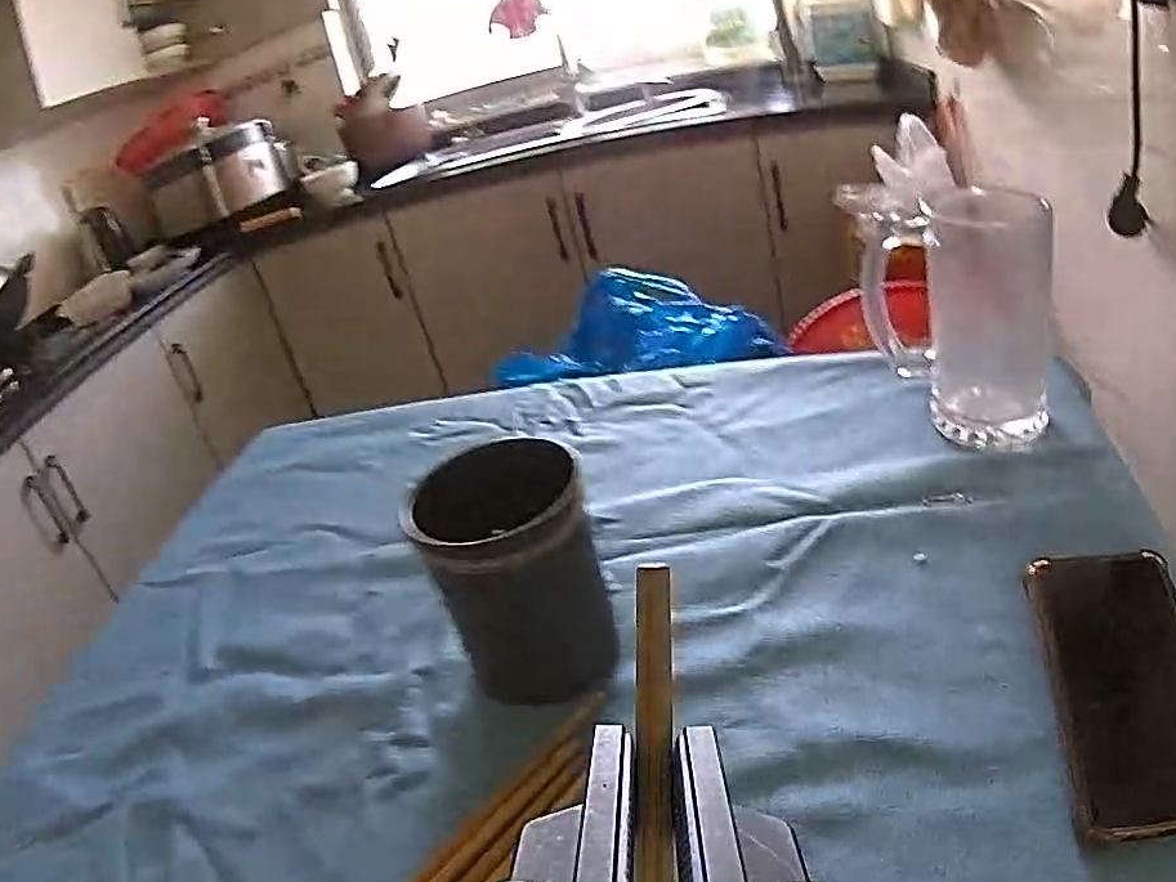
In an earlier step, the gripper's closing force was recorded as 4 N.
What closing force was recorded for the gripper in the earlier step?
The recorded closing force was 4 N.

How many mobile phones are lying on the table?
One phone

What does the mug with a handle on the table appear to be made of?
Clear glass

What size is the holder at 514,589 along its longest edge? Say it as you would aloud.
twelve centimetres

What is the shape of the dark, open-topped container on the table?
Roughly cylindrical

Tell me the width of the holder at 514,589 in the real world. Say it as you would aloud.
seven centimetres

